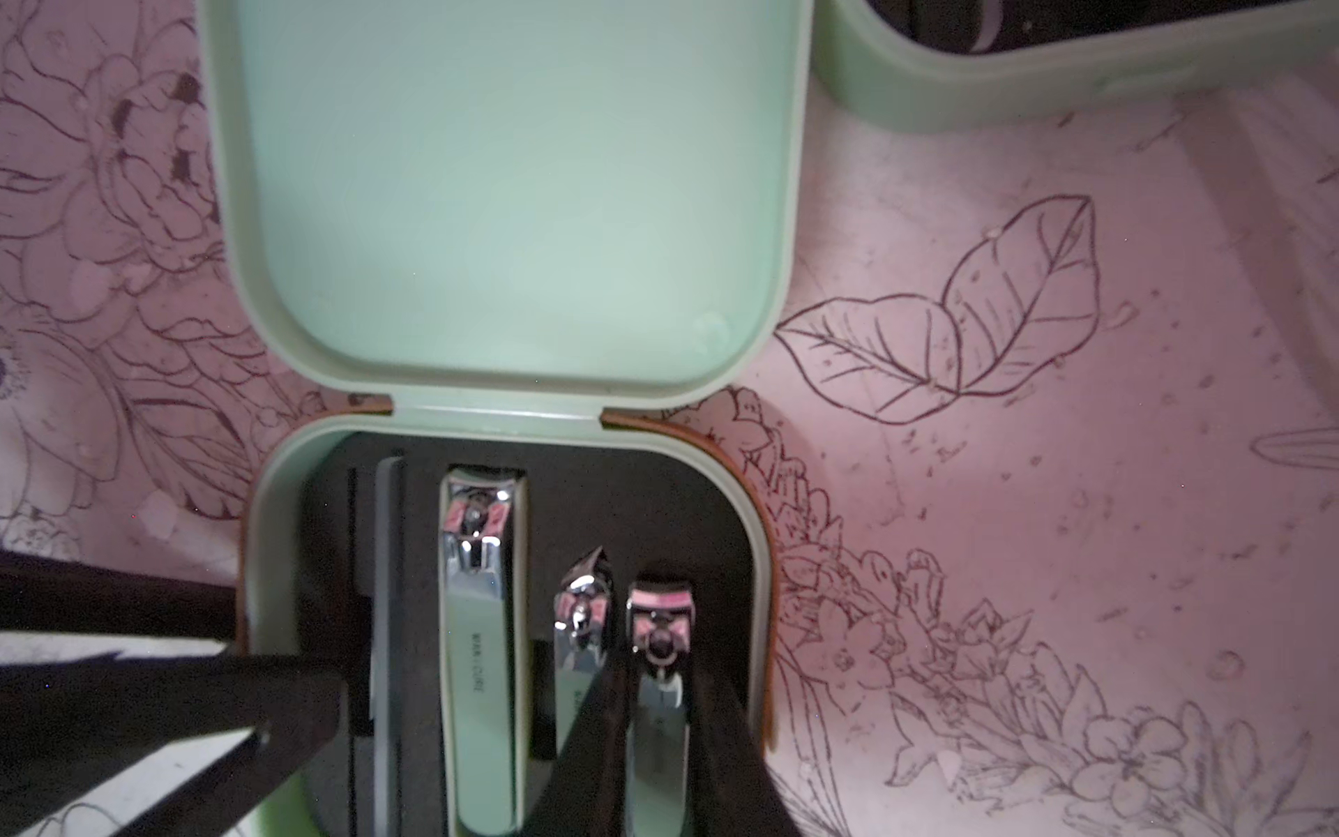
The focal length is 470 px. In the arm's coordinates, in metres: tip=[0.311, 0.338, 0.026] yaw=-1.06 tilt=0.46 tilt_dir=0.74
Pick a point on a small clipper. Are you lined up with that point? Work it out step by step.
Small clipper: at (657, 616)
Where the gripper would land: (661, 677)
Error right in the picture ≈ -0.001 m
Error up in the picture ≈ 0.013 m
Picture right, in the arm's axes = (cos(yaw), sin(yaw)) = (cos(-1.06), sin(-1.06)) = (0.489, -0.872)
Picture up, in the arm's axes = (-sin(yaw), cos(yaw)) = (0.872, 0.489)
Move = error right × picture right + error up × picture up = -0.001 × (0.489, -0.872) + 0.013 × (0.872, 0.489) = (0.011, 0.007) m
Goal = tip + move = (0.311, 0.338) + (0.011, 0.007) = (0.322, 0.345) m
Length of the move = √(0.011² + 0.007²) = 0.013 m
Lined up (within 0.02 m)? 0.013 < 0.02, so yes
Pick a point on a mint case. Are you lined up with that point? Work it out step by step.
Mint case: at (508, 217)
Where the gripper would land: (661, 677)
Error right in the picture ≈ -0.029 m
Error up in the picture ≈ 0.084 m
Picture right, in the arm's axes = (cos(yaw), sin(yaw)) = (cos(-1.06), sin(-1.06)) = (0.489, -0.872)
Picture up, in the arm's axes = (-sin(yaw), cos(yaw)) = (0.872, 0.489)
Move = error right × picture right + error up × picture up = -0.029 × (0.489, -0.872) + 0.084 × (0.872, 0.489) = (0.059, 0.066) m
Goal = tip + move = (0.311, 0.338) + (0.059, 0.066) = (0.370, 0.404) m
Length of the move = √(0.059² + 0.066²) = 0.089 m
Lined up (within 0.02 m)? 0.089 ≥ 0.02, so no
